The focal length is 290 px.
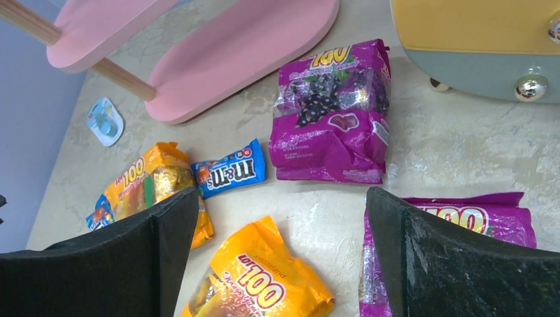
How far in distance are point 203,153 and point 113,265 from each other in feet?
1.34

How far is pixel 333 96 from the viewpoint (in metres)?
0.34

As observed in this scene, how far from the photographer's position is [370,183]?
1.027ft

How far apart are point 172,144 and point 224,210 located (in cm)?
13.7

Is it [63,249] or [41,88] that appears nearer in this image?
[63,249]

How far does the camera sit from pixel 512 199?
23.8 cm

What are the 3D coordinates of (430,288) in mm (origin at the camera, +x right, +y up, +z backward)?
(44, -38, -85)

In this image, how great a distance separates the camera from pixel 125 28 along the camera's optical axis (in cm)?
32.5

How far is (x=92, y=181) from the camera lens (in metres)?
0.59

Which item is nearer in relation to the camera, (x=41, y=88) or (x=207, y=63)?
(x=207, y=63)

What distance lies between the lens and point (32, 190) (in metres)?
0.66

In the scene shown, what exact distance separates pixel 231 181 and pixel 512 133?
33.6 centimetres

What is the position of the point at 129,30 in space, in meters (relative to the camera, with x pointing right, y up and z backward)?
(-0.180, 0.154, -0.329)

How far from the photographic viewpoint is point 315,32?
0.41 meters

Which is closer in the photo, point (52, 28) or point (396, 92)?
point (396, 92)

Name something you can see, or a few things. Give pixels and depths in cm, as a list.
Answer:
- purple bag [475,218]: 23.5 cm

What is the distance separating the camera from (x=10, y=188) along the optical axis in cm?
62.6

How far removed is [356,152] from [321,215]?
0.10m
